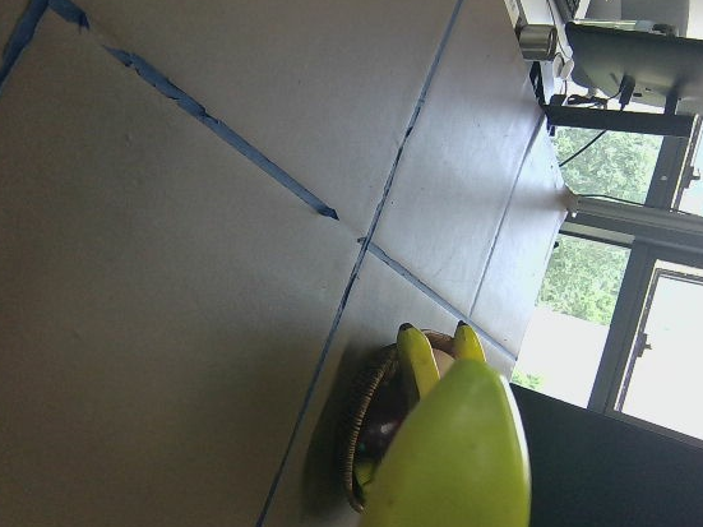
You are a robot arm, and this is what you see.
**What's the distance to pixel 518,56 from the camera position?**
Roughly 35.1 inches

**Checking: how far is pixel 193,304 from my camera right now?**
Roughly 17.5 inches

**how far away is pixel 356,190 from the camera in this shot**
Roughly 23.5 inches

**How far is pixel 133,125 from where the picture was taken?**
Roughly 14.4 inches

